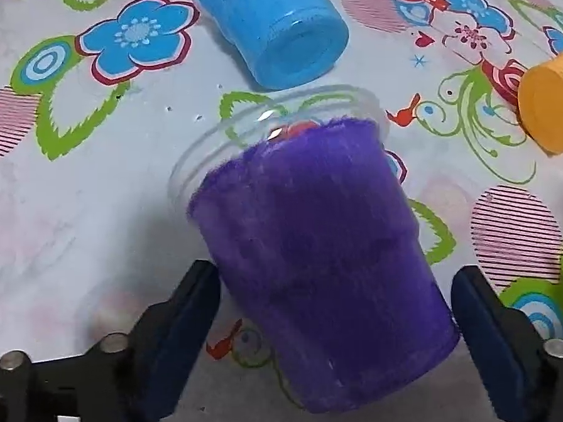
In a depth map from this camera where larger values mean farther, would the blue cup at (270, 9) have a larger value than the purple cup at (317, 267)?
yes
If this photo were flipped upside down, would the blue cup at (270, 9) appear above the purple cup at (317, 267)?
no
